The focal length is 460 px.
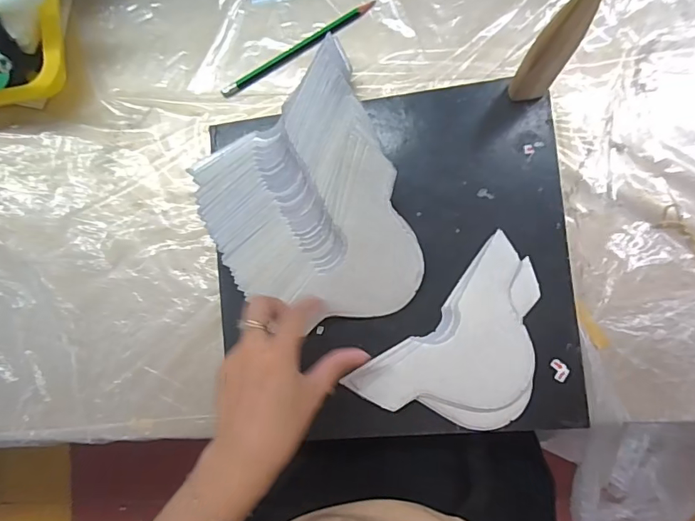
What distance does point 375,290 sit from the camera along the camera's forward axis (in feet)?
1.28

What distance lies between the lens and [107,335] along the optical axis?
44.3cm

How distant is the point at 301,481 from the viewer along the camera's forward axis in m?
0.45

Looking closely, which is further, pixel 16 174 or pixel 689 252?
pixel 16 174

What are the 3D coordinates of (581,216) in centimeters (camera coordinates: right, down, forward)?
(20.3, -3.8, 41.5)

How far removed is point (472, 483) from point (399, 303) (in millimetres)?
179

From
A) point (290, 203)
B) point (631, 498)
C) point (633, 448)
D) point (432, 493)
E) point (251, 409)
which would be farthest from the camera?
point (633, 448)

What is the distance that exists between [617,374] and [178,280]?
40.4 centimetres

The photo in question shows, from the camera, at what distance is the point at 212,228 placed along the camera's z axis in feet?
1.33

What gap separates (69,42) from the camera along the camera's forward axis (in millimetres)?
466

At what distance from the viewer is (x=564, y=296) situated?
1.295 ft

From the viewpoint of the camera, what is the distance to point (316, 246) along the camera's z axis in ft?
1.25

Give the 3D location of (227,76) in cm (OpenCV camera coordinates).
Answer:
(-12.1, -18.5, 45.1)

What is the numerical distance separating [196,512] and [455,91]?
0.40m

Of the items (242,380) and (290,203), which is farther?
(290,203)

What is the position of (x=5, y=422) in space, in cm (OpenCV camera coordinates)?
(-34.9, 16.5, 44.2)

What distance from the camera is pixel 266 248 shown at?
1.280 ft

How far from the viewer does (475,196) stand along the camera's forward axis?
40.5 cm

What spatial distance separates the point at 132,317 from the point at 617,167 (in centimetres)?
47.0

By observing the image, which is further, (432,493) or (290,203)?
(432,493)

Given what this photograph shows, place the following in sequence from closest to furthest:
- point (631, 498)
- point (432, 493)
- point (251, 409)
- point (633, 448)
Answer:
point (251, 409) < point (432, 493) < point (631, 498) < point (633, 448)

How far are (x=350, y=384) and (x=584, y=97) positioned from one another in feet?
1.07

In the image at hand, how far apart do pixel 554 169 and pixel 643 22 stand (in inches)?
6.02
